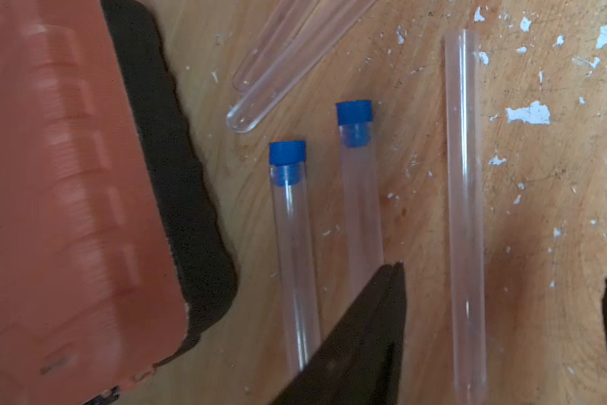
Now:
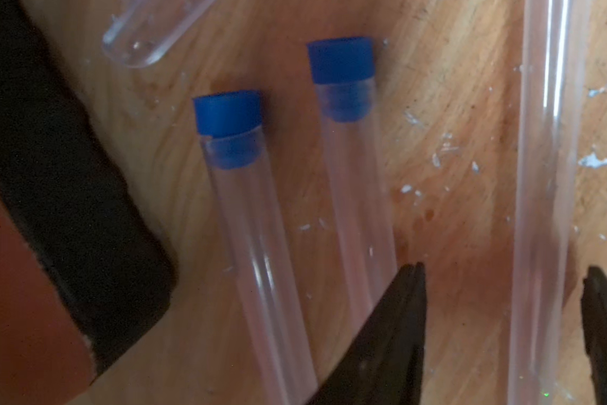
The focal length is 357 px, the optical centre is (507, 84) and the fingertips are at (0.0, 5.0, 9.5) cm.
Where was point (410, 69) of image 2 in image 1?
[393, 117]
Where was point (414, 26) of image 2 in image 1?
[395, 92]
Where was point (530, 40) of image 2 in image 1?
[450, 92]
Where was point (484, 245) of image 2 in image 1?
[438, 229]
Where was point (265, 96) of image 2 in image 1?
[310, 143]
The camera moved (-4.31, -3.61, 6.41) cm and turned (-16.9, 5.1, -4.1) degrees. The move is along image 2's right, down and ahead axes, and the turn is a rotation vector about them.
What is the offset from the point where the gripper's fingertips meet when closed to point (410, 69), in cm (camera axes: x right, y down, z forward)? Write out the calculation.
Same point in image 1: (393, 117)
Lens distortion: small
Without the rotation = (393, 117) rotated by (16.9, -5.1, 4.1) degrees = (356, 0)
Disparity in y = 0 - 69 = -69 px
Pixels from centre = 0 - 84 = -84 px
Depth = (focal length * move down - pixels from centre * move ahead) / disparity = (357 * (-3.61) - (-84) * 6.41) / (-69) = (-1288.77 - (-538.44)) / (-69) = -750.33 / (-69) = 10.9 cm
Right of the camera = (x - centre x) * depth / focal length = (410 - 507) * 10.9 / 357 = -3.0 cm
Down from the camera = (y - centre y) * depth / focal length = (69 - 84) * 10.9 / 357 = -0.5 cm
From the fingertips = (right, down, depth) - fingertips = (-3.0, -0.5, 10.9) - (0.0, 5.0, 9.5) = (-3.0, -5.5, 1.4) cm
Would the fingertips close on that exact spot? no
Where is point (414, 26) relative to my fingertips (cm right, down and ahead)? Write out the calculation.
Same point in image 1: (395, 92)
Lens distortion: small
Without the rotation = (395, 92) rotated by (16.9, -5.1, 4.1) degrees = (357, -27)
Disparity in x = 357 - 414 = -57 px
Pixels from centre = 357 - 507 = -150 px
Depth = (focal length * move right - pixels from centre * move ahead) / disparity = (357 * (-4.31) - (-150) * 6.41) / (-57) = (-1538.67 - (-961.5)) / (-57) = -577.17 / (-57) = 10.1 cm
Right of the camera = (x - centre x) * depth / focal length = (414 - 507) * 10.1 / 357 = -2.6 cm
Down from the camera = (y - centre y) * depth / focal length = (26 - 84) * 10.1 / 357 = -1.6 cm
From the fingertips = (right, down, depth) - fingertips = (-2.6, -1.6, 10.1) - (0.0, 5.0, 9.5) = (-2.6, -6.6, 0.6) cm
Would the fingertips close on that exact spot? no
